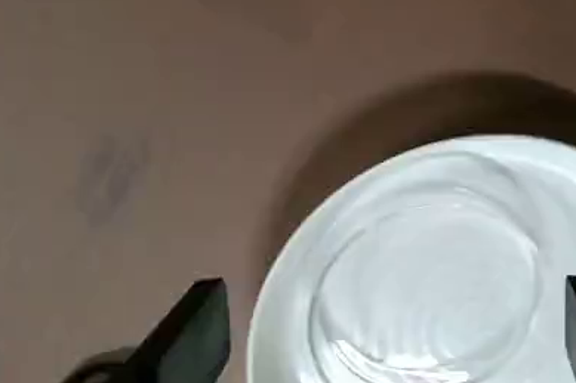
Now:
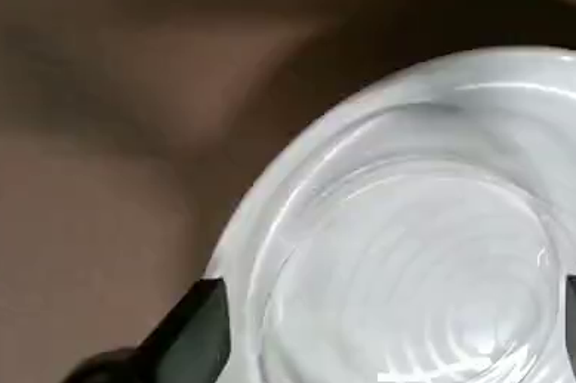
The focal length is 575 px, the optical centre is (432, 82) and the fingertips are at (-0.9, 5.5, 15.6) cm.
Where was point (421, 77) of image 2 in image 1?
[475, 142]
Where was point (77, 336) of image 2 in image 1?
[183, 255]
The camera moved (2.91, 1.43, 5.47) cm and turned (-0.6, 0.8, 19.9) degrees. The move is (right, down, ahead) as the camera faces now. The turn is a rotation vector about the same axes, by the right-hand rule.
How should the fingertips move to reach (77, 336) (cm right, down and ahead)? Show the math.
Same point in image 1: (183, 255)
Lens distortion: small
With the camera's turn undone = (183, 255) rotated by (0.6, -0.8, -19.9) degrees = (248, 325)
Shift in x = 248 - 77 = 171 px
Pixels from centre = 248 - 432 = -184 px
Depth = (focal length · move right - pixels from centre · move ahead) / shift = (575 · 2.91 - (-184) · 5.47) / 171 = (1673.25 - (-1006.48)) / 171 = 2679.73 / 171 = 15.7 cm
Right of the camera = (x - centre x) · depth / focal length = (77 - 432) · 15.7 / 575 = -9.7 cm
Down from the camera = (y - centre y) · depth / focal length = (336 - 82) · 15.7 / 575 = 6.9 cm
From the fingertips = (right, down, depth) - fingertips = (-9.7, 6.9, 15.7) - (-0.9, 5.5, 15.6) = (-8.8, 1.4, 0.1) cm
Between the fingers? no
